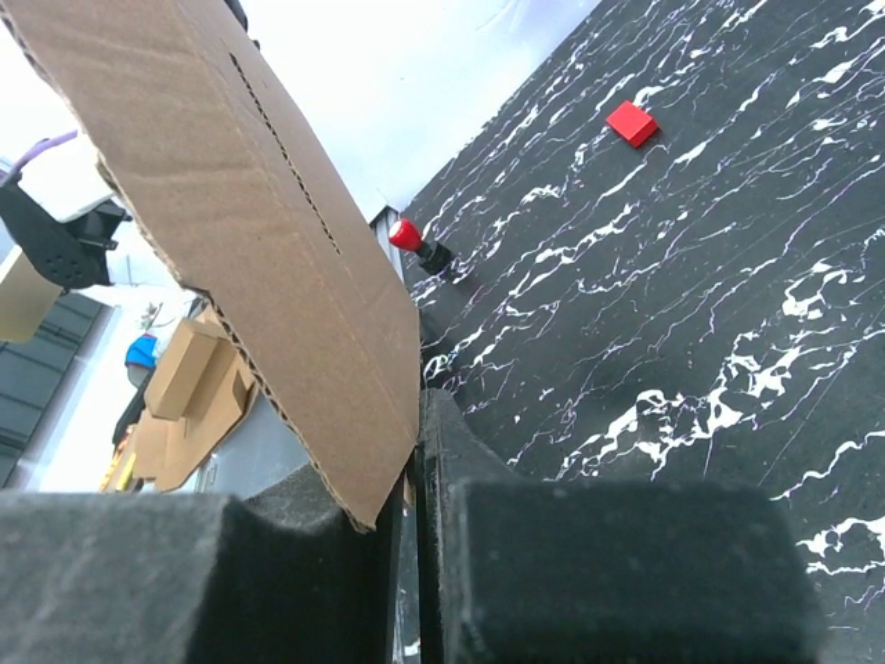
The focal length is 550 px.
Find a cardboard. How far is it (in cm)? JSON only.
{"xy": [188, 352], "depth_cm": 102.0}
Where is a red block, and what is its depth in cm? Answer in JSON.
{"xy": [628, 121], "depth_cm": 53.6}
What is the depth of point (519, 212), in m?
0.63
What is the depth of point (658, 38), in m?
0.59
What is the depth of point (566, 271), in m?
0.52
